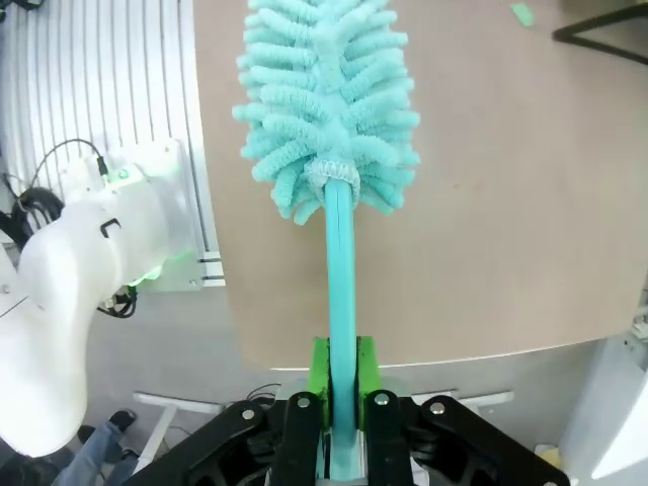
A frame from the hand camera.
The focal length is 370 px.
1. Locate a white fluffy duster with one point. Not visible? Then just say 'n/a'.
n/a
